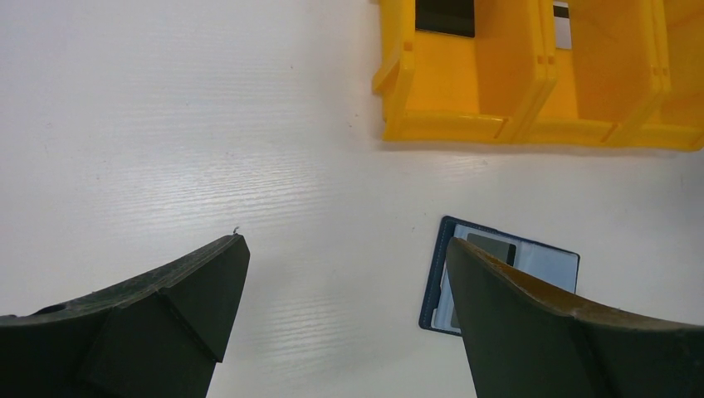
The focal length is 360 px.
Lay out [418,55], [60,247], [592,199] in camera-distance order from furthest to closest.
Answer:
[592,199] > [418,55] > [60,247]

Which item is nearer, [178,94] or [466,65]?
[178,94]

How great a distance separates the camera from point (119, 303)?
76mm

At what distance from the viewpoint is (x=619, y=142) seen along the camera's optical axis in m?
0.357

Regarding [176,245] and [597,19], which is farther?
[597,19]

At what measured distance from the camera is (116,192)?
0.265m

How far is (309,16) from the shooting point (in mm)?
315

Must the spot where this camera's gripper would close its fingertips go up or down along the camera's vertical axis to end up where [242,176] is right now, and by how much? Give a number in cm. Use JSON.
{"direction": "up", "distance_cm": 3.8}

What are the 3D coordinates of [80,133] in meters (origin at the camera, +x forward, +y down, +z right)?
(0.262, -0.052, -0.204)

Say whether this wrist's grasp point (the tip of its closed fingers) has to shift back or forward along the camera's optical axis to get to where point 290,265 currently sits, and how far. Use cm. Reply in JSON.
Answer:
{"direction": "forward", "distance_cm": 14.4}

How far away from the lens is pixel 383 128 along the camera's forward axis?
0.324m

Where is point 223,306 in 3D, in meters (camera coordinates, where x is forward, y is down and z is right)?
(0.123, 0.035, -0.046)

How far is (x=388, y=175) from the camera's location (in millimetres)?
322

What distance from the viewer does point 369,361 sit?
30.4 centimetres

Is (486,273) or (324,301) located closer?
(486,273)

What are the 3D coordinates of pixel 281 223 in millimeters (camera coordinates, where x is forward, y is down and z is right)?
(294, 16, -62)

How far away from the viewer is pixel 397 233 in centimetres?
32.0

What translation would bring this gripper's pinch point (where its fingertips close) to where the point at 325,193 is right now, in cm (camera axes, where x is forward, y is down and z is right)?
(15.6, -2.5, -2.2)

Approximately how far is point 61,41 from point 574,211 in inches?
18.76

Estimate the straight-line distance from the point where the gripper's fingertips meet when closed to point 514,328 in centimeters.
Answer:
7.9

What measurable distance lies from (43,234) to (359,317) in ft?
0.794

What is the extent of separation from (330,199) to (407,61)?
4.90 inches

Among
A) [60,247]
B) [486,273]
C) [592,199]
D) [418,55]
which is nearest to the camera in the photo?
[486,273]

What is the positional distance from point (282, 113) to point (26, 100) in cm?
18.0

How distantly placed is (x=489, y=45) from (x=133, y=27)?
0.305m

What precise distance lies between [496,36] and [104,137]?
0.339 metres

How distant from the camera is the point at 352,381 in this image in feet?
0.980
